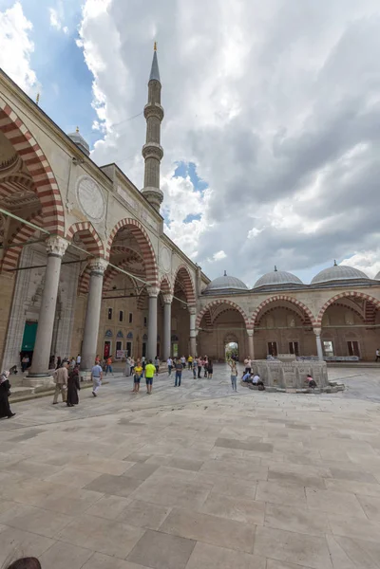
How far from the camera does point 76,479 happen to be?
9.53ft

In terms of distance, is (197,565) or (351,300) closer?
(197,565)

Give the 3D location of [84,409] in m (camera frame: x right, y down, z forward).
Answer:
(-2.56, 3.02, 6.41)

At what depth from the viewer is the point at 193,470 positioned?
313 cm

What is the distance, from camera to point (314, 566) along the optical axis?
1.71 meters

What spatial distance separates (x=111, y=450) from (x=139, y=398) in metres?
4.25

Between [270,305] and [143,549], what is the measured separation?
24.4m

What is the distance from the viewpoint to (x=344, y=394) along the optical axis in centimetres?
912

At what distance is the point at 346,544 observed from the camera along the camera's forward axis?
193cm

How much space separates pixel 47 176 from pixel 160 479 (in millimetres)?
9133

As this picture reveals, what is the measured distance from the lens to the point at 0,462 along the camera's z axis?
334cm

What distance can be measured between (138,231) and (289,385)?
10.4m

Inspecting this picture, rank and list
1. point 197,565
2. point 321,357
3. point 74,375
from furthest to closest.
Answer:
1. point 321,357
2. point 74,375
3. point 197,565

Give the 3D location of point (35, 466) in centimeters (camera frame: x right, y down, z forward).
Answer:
(-189, 222, 323)

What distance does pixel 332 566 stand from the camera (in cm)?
172

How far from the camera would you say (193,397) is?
8094mm

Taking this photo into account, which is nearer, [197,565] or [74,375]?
[197,565]

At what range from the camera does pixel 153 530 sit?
2.08 meters

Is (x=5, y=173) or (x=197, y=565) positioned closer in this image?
(x=197, y=565)

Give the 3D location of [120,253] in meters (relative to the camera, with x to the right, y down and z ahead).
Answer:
(-5.11, -2.26, 19.36)

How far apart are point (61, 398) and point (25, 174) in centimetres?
841

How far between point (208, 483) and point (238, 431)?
1982 millimetres

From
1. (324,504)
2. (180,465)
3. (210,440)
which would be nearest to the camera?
(324,504)
